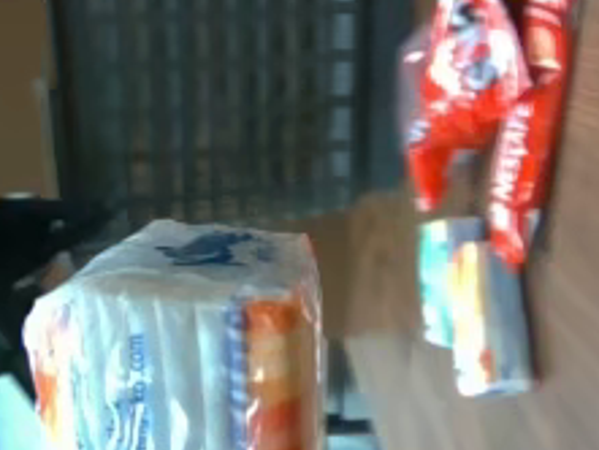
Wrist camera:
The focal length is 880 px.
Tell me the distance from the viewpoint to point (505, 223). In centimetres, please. 42.5cm
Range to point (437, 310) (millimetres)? 520mm
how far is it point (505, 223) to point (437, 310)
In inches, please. 4.3in
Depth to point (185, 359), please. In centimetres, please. 6.7cm
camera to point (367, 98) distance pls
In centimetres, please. 70.3cm
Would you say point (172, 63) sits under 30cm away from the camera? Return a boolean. false
